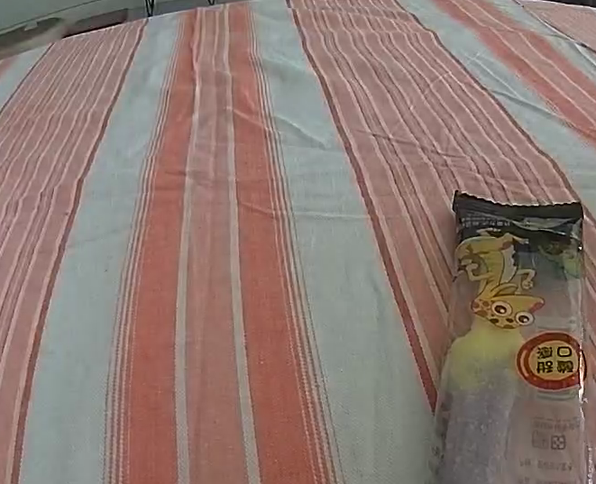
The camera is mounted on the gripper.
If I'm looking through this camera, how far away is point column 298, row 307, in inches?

Depth: 6.1 in.

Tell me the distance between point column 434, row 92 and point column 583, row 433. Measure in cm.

They're about 19.8 cm apart.

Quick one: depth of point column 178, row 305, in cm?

15.9 cm.

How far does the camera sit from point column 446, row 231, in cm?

Roughly 17.9 cm from the viewpoint.

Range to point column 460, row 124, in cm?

The depth is 23.8 cm.

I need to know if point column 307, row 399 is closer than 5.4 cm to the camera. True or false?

false

